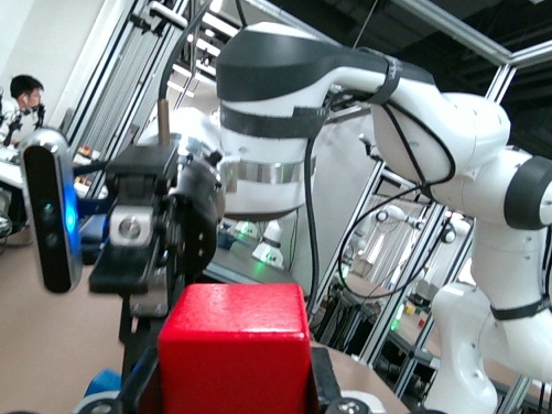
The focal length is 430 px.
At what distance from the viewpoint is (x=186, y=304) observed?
161 millimetres

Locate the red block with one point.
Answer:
(234, 387)

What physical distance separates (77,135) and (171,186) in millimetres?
986

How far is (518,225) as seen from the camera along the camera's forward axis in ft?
1.970

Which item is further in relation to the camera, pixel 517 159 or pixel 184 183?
pixel 517 159

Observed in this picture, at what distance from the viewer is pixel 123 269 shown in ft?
0.768

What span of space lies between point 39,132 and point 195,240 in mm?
132

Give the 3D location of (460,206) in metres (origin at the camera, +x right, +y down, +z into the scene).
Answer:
(0.271, -0.001, 0.636)

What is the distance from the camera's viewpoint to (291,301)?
0.166 metres

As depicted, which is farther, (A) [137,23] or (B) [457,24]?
(B) [457,24]

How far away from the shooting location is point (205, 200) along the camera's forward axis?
0.323m

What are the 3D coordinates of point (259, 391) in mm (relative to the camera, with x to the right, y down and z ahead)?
(-6, 61, 139)

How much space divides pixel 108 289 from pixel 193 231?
9.9 centimetres

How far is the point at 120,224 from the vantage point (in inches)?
9.85

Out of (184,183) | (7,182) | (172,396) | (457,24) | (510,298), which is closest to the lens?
(172,396)

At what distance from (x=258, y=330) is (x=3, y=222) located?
3.881 feet

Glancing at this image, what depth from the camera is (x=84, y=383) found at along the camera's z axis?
0.672 meters

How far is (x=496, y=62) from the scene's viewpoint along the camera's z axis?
1.378 m
